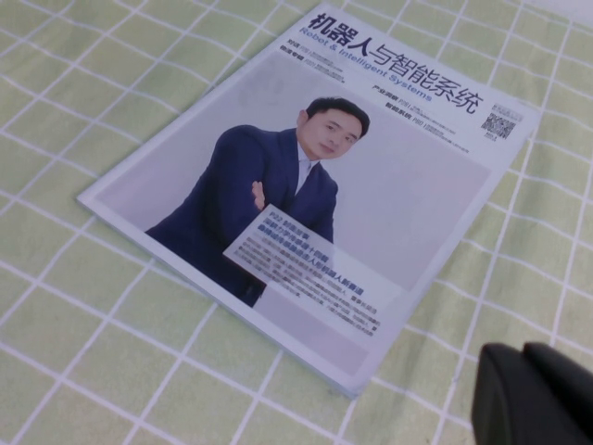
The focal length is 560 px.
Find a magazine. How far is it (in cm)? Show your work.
Location: (316, 189)
Edges: (212, 90), (448, 257)
Span in the image = √((448 - 212)² + (257 - 90)²) = 289 px
Actual span ≈ 21.4 cm
Depth = focal length · actual span / span in the image = 560 · 21.4 / 289 = 41.5 cm
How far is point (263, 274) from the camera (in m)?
0.35
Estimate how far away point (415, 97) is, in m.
0.45
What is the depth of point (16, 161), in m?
0.38
